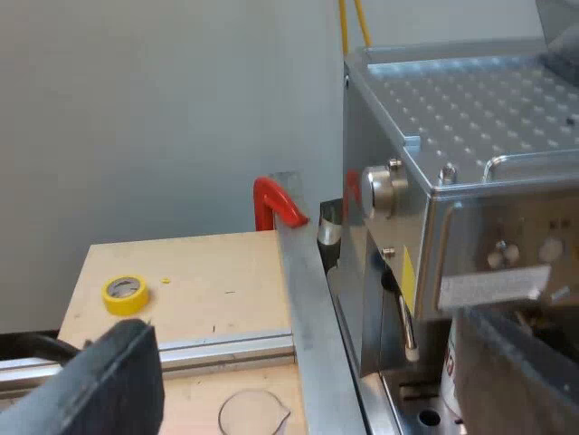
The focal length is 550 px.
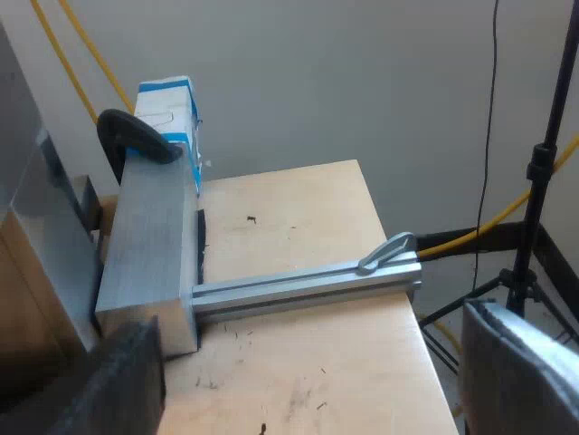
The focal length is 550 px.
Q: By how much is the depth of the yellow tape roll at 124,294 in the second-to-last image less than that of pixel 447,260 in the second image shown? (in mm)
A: 1067 millimetres.
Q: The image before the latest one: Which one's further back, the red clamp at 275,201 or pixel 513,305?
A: The red clamp at 275,201.
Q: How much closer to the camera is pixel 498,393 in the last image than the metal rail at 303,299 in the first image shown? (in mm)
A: 546 millimetres.
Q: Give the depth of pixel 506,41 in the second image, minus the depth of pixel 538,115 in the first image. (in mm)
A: 867 millimetres.
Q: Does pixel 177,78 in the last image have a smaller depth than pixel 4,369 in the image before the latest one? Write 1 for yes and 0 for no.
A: 0
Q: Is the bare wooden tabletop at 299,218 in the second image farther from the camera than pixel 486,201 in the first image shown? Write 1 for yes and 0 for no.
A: 1
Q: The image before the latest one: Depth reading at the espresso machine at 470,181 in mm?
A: 306 millimetres.
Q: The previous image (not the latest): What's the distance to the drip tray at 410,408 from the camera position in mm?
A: 501 millimetres.
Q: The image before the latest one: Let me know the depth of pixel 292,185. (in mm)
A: 846 millimetres.
